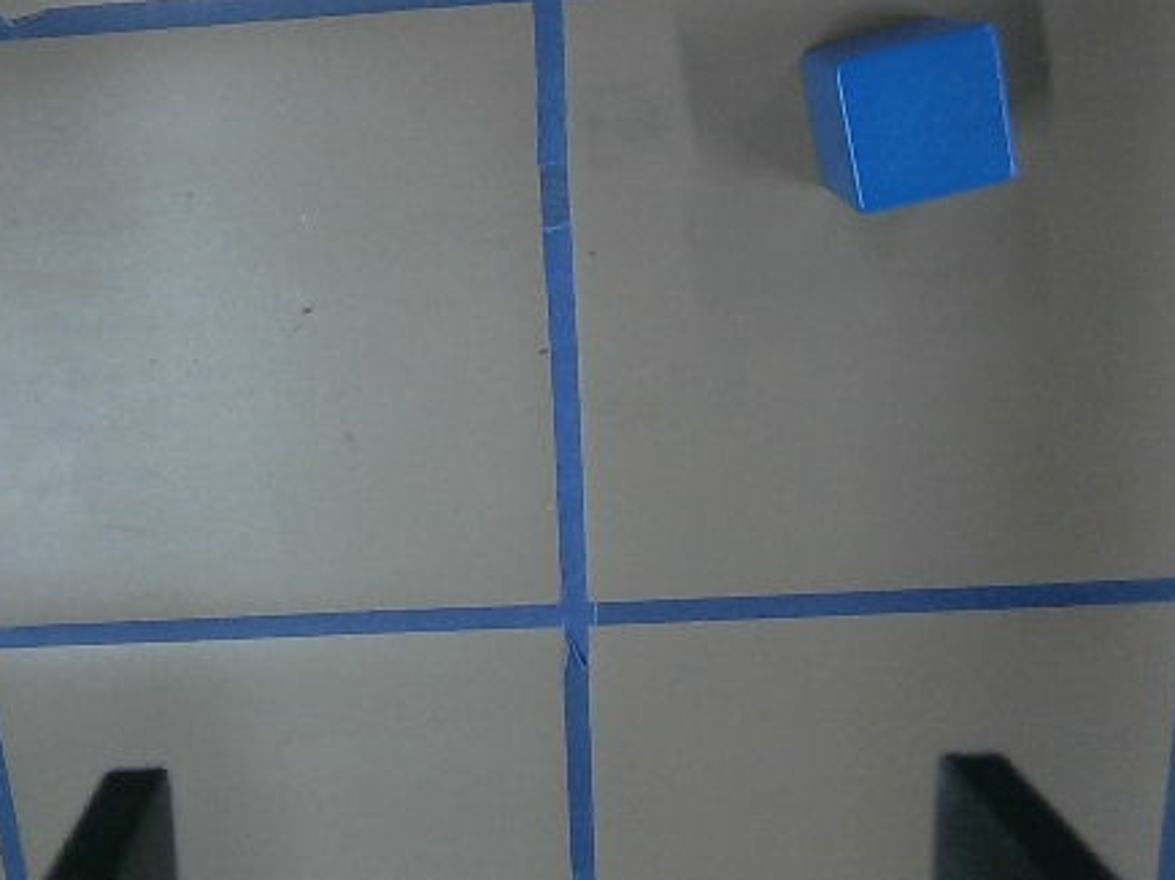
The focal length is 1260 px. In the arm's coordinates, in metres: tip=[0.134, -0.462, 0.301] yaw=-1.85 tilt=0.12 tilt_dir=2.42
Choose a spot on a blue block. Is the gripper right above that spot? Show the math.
Blue block: at (908, 101)
Spot straight below the gripper: (535, 320)
Error right in the image ≈ 0.115 m
Error up in the image ≈ 0.078 m
Image right, in the arm's axes = (cos(yaw), sin(yaw)) = (cos(-1.85), sin(-1.85)) = (-0.276, -0.961)
Image up, in the arm's axes = (-sin(yaw), cos(yaw)) = (0.961, -0.276)
Move = error right × image right + error up × image up = 0.115 × (-0.276, -0.961) + 0.078 × (0.961, -0.276) = (0.043, -0.132) m
Target = tip + move = (0.134, -0.462) + (0.043, -0.132) = (0.177, -0.594) m
Distance to move = √(0.043² + (-0.132)²) = 0.139 m
Lined up (within 0.02 m)? 0.139 ≥ 0.02, so no
